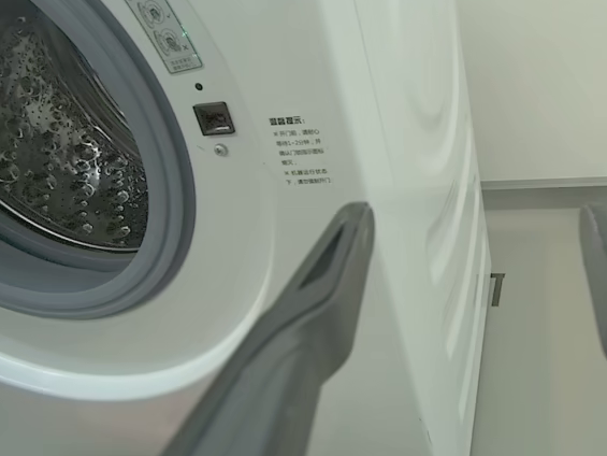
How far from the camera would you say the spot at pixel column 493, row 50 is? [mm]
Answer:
Looks like 767 mm.
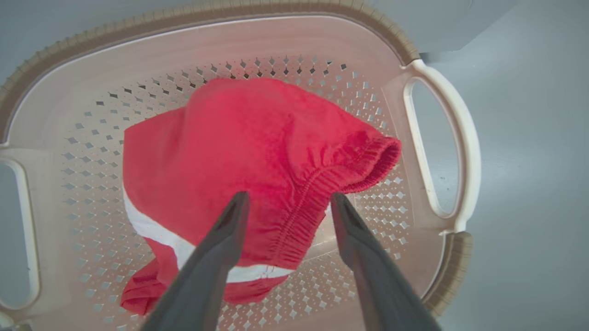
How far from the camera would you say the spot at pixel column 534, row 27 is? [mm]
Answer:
Looks like 324 mm.
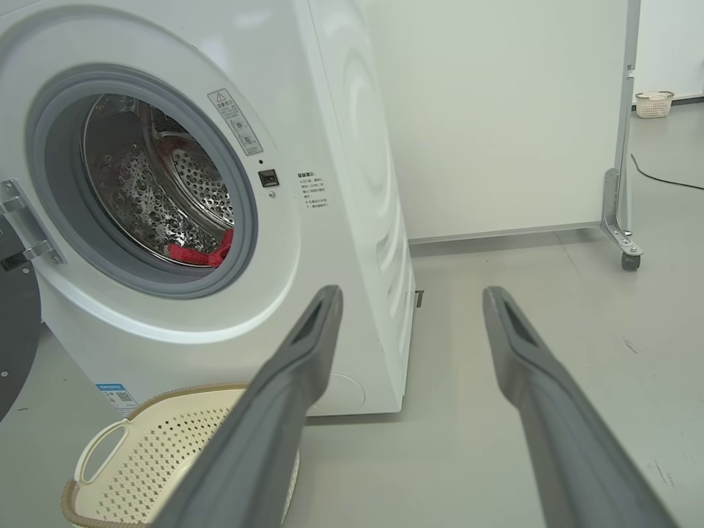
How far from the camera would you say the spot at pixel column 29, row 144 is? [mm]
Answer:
Looks like 481 mm.
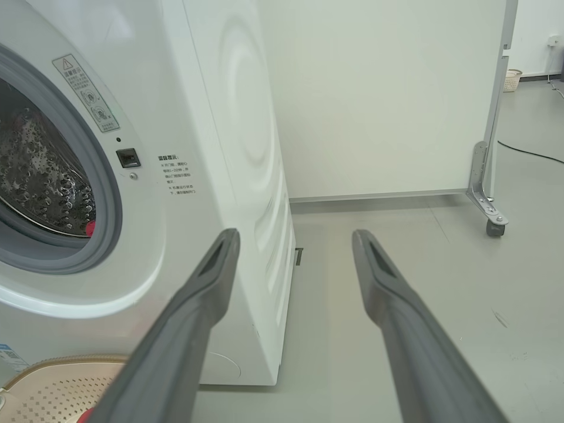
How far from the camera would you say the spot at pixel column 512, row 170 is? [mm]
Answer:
Looks like 1102 mm.
